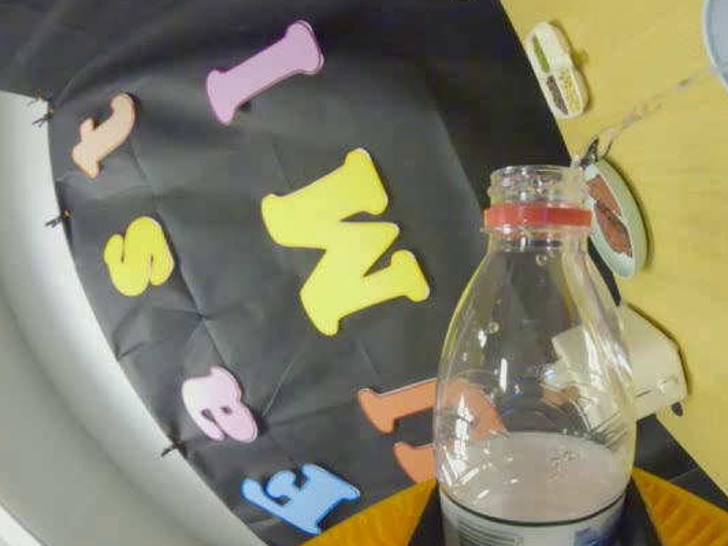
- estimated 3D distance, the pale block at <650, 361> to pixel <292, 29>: 1.028 meters
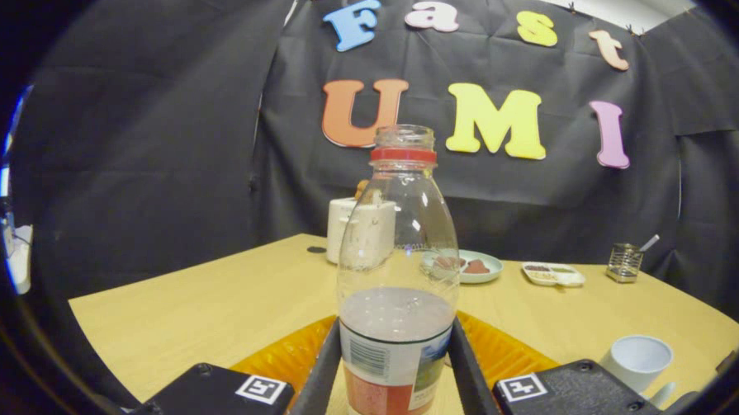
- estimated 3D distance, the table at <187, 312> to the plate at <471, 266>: 0.582 meters
